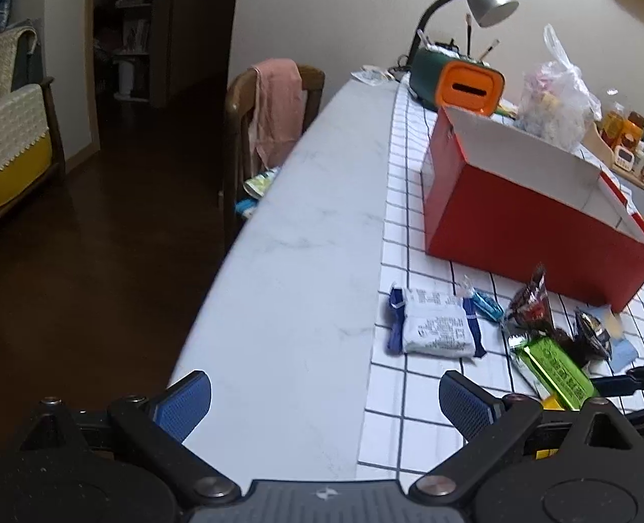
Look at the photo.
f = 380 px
Q: What depth would a depth sensor at the camera report for the point at <134, 85>? Give it in inches.
A: 102.2 in
Q: From where this photo was taken, how far away is the point at <389, 204>? Give it in inches.
A: 17.1 in
Q: Please tell me the depth of the point at <296, 296> as seen from the camera. Give it in inches.
A: 11.8 in
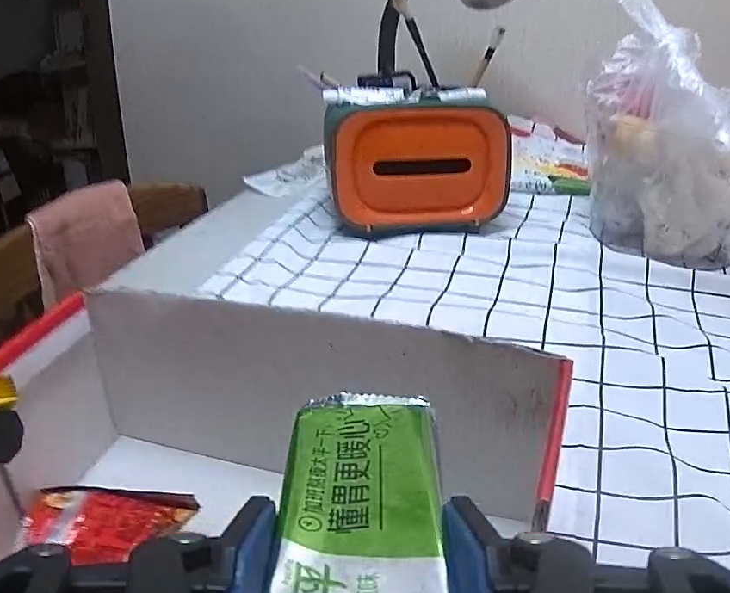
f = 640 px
Q: What depth would a depth sensor at the camera report for the point at <580, 308>? Give it in inches.
A: 21.0 in
Q: From where this photo was taken, how far away is the point at <267, 36>? Give it in inches.
A: 42.0 in
Q: Please tell me the depth of the point at <85, 168> as seen from the camera. Give it in inches.
A: 117.7 in
